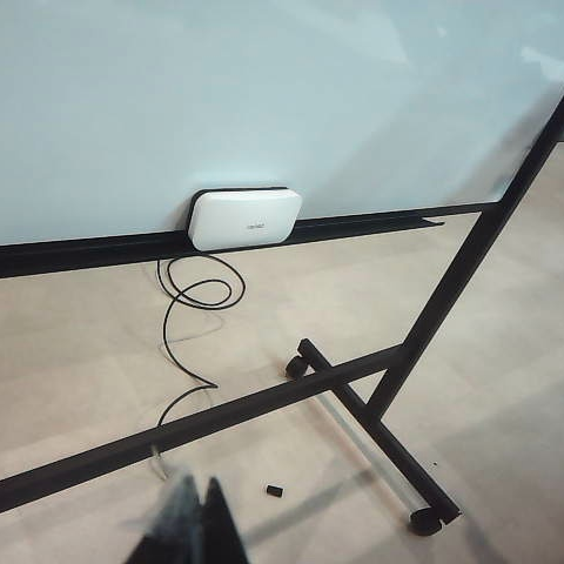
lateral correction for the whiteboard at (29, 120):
Left
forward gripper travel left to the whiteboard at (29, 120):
13.5 inches
